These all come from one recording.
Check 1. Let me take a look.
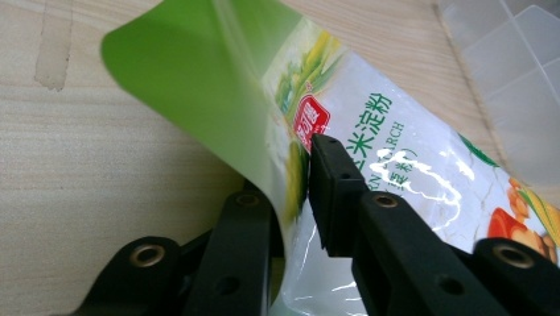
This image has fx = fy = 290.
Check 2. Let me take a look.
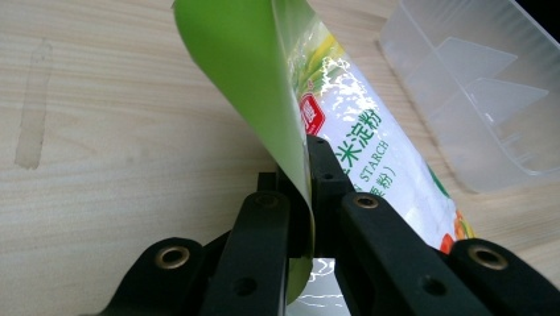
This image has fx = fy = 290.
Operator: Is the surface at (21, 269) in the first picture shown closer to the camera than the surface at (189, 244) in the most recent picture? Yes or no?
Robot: No
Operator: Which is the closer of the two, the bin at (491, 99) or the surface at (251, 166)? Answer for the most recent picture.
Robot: The surface at (251, 166)
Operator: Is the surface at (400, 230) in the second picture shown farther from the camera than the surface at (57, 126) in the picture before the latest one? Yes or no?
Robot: No
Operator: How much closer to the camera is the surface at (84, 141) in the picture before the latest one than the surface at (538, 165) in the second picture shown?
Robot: 0.203 meters
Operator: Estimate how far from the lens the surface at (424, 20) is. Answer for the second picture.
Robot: 0.354 meters
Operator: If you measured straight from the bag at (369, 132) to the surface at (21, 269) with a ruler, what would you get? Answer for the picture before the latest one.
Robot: 0.136 meters
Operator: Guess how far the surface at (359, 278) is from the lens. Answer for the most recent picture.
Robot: 0.071 meters
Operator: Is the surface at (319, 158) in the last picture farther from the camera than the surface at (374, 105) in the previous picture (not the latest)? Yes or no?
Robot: No
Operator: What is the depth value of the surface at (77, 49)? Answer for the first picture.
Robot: 0.119 meters
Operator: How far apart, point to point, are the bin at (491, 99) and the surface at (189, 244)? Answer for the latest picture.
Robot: 0.360 meters
